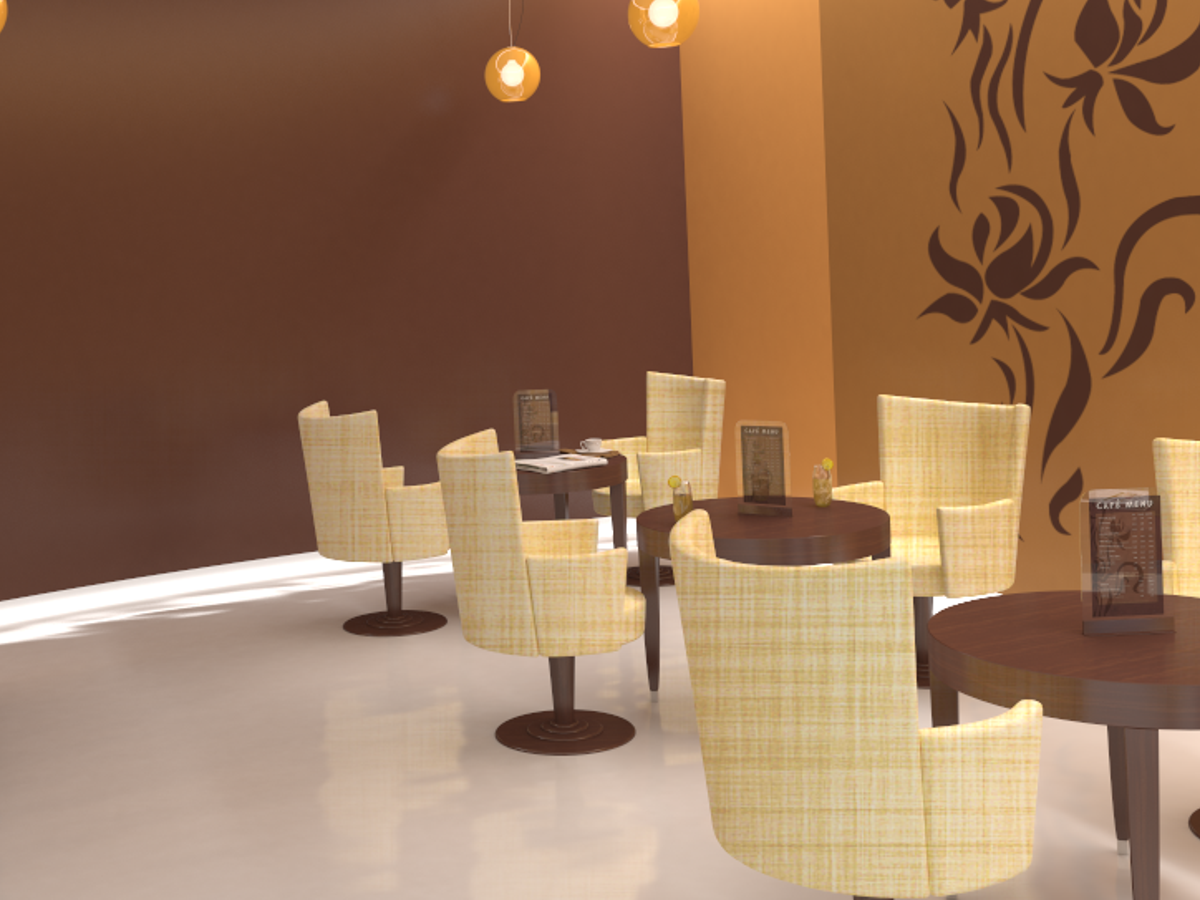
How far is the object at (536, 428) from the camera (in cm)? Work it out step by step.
Endpoints: (533, 389), (537, 457)
Actual size ≈ 32.7 cm
Size in pixels = √((537 − 533)² + (457 − 389)²) = 68 px
Focal length ≈ 1470 px
Distance = focal length × actual size / size in pixels = 1470 × 32.7 / 68 = 706.9 cm
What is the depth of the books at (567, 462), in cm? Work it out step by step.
Endpoints: (517, 468), (604, 457)
Actual size ≈ 40.3 cm
Size in pixels = √((604 − 517)² + (468 − 457)²) = 88 px
Distance = focal length × actual size / size in pixels = 1470 × 40.3 / 88 = 673.2 cm
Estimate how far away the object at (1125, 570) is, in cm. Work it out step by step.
Endpoints: (1122, 488), (1127, 632)
Actual size ≈ 33.2 cm
Size in pixels = √((1127 − 1122)² + (632 − 488)²) = 144 px
Distance = focal length × actual size / size in pixels = 1470 × 33.2 / 144 = 338.9 cm
